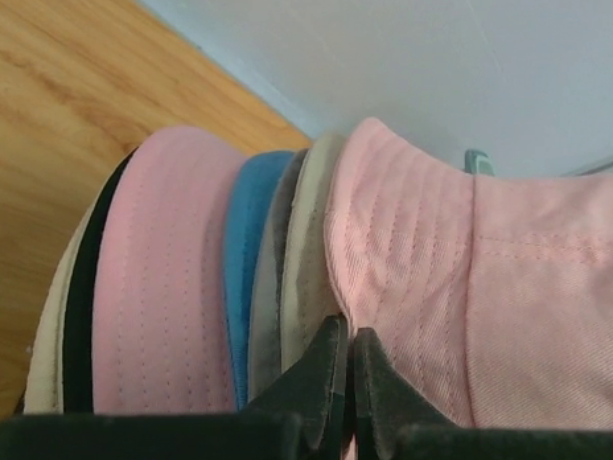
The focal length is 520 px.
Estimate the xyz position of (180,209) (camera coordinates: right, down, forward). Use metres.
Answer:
(-0.041, -0.006, 0.175)

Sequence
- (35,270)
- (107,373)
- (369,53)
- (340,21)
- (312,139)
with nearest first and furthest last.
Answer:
1. (107,373)
2. (35,270)
3. (340,21)
4. (369,53)
5. (312,139)

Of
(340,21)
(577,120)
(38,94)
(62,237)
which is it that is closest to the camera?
(62,237)

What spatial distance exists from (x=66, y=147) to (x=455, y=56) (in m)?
0.448

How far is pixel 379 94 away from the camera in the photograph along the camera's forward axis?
65.2 cm

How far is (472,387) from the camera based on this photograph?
0.444ft

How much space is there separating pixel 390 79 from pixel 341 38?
0.095 m

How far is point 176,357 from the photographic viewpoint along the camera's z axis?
0.145 metres

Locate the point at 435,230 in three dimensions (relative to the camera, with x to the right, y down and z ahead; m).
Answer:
(0.042, 0.000, 0.167)

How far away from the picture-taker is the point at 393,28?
56.1 centimetres

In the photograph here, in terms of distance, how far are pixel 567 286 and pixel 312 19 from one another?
1.500 feet

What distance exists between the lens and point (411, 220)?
0.169 meters

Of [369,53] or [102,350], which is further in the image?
[369,53]

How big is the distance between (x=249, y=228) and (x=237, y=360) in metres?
0.046

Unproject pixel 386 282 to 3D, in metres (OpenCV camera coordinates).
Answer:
(0.025, 0.016, 0.156)

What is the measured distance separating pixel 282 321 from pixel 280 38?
47.0 centimetres

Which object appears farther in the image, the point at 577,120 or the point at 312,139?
the point at 577,120

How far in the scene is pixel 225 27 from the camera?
21.03 inches

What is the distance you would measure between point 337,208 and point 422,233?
0.030 m

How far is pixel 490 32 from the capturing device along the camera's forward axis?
583mm

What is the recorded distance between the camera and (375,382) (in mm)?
95

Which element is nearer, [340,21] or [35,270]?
[35,270]

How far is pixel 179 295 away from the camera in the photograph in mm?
155
